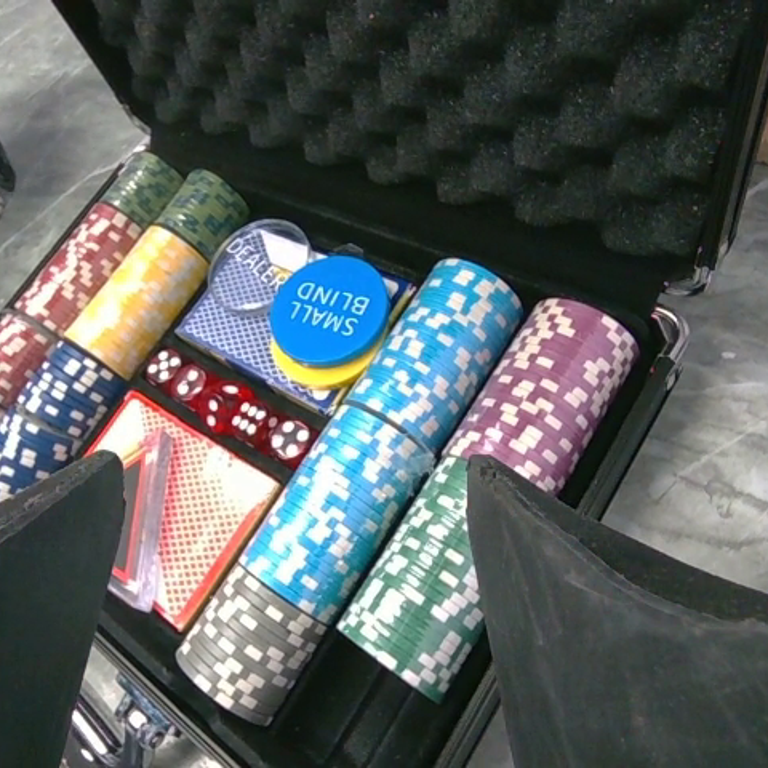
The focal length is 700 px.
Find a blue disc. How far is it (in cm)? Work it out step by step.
Position in the image: (332, 304)
Opposite edges: (272, 331), (386, 293)
Size in the image = sqrt((386 - 272)^2 + (331 - 293)^2) = 120 px
Physical size ≈ 4.9 cm
Depth = focal length * physical size / size in the image = 700 * 4.9 / 120 = 28.6 cm
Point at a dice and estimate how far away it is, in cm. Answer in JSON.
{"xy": [288, 439], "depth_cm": 27.4}
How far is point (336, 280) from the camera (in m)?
0.28
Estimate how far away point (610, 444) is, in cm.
23.2
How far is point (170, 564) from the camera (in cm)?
26.6
